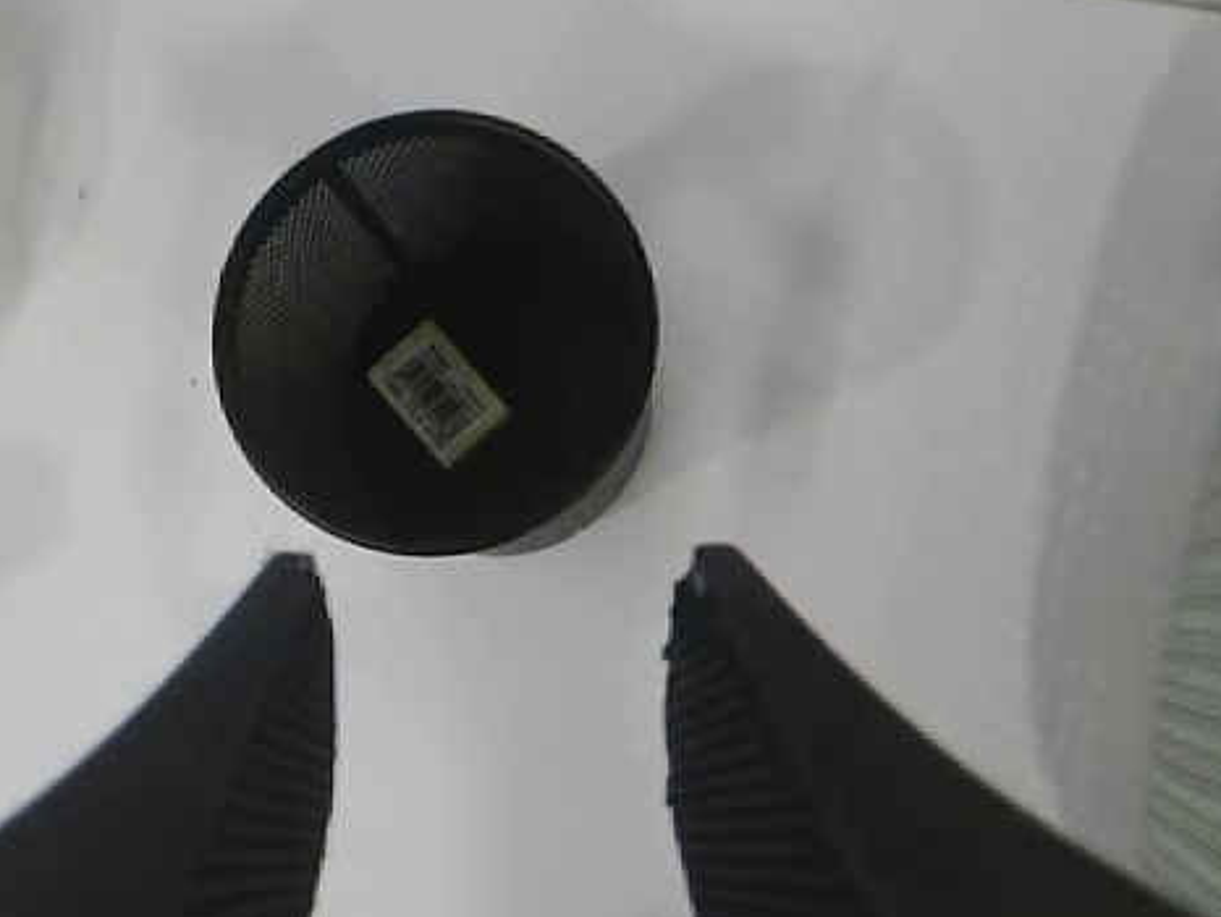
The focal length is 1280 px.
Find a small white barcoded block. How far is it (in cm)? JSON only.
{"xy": [441, 396], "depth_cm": 32.7}
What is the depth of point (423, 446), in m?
0.325
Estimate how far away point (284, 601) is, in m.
0.104
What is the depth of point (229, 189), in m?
0.354
